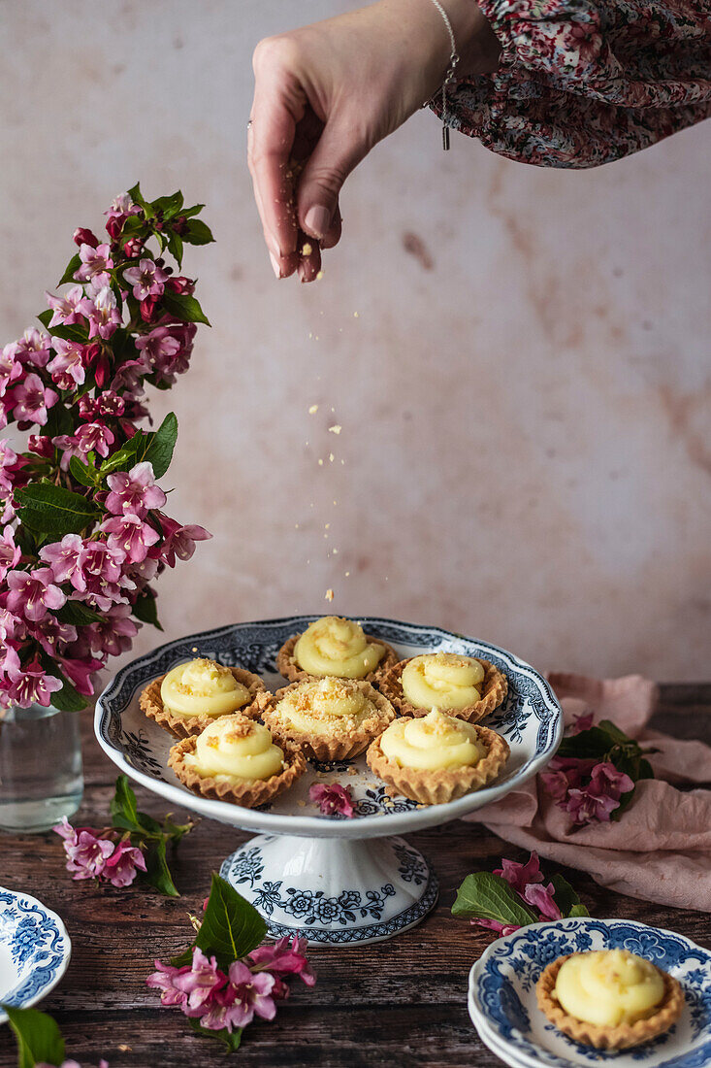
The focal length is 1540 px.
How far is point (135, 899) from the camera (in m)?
0.944
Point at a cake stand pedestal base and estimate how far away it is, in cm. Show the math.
Pixel: (333, 885)
Edges: (222, 877), (436, 896)
Apparent size = sqrt((436 - 222)^2 + (896 - 877)^2) = 215 px
Physical size: about 12.8 cm
Distance from the camera = focal length * physical size / apparent size = 1540 * 12.8 / 215 = 91.7 cm
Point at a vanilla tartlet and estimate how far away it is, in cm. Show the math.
Pixel: (436, 757)
Edges: (368, 757), (507, 756)
Apparent size = sqrt((507 - 368)^2 + (757 - 756)^2) = 139 px
Physical size: about 7.8 cm
Distance from the camera = focal length * physical size / apparent size = 1540 * 7.8 / 139 = 86.4 cm
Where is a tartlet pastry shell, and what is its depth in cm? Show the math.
Pixel: (607, 1032)
Edges: (538, 1006), (675, 1022)
Apparent size = sqrt((675 - 538)^2 + (1022 - 1006)^2) = 138 px
Physical size: about 6.9 cm
Distance from the camera = focal length * physical size / apparent size = 1540 * 6.9 / 138 = 77.0 cm
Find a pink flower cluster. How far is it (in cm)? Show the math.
Pixel: (235, 984)
Edges: (160, 1000), (309, 970)
Apparent size = sqrt((309 - 160)^2 + (1000 - 970)^2) = 152 px
Physical size: about 8.1 cm
Distance from the camera = focal length * physical size / apparent size = 1540 * 8.1 / 152 = 82.1 cm
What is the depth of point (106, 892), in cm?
95.1
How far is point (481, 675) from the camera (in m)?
0.964
